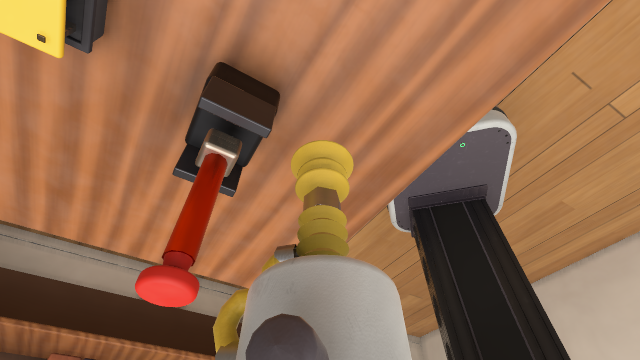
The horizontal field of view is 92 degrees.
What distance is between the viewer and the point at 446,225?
1.238 metres

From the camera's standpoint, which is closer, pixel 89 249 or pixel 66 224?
pixel 66 224

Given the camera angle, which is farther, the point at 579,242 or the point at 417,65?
the point at 579,242

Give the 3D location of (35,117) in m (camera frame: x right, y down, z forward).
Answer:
(-0.361, -0.079, 0.397)

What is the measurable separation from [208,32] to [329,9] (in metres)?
0.128

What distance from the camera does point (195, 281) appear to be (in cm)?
21.3

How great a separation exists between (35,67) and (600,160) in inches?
79.35

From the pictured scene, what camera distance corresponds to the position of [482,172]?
1.215m

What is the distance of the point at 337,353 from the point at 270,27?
33.2 centimetres

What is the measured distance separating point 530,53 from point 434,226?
0.997m

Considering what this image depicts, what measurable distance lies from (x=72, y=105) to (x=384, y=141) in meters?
0.395

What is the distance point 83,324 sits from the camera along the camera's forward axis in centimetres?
170.8

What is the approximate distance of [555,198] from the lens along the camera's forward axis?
5.488 ft

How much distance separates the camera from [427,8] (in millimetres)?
311

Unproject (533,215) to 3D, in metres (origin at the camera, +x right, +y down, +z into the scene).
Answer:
(1.205, 0.200, 1.767)

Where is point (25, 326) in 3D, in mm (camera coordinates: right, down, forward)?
(-1228, 611, 1305)

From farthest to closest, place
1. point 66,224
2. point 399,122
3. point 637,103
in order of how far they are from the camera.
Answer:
point 637,103 → point 66,224 → point 399,122

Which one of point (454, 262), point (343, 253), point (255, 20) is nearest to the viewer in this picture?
point (343, 253)

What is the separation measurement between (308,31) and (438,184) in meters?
1.067

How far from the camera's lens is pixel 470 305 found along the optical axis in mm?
1004

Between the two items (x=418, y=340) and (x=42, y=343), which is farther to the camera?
(x=418, y=340)

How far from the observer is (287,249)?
9.4cm

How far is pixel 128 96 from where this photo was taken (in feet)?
1.236
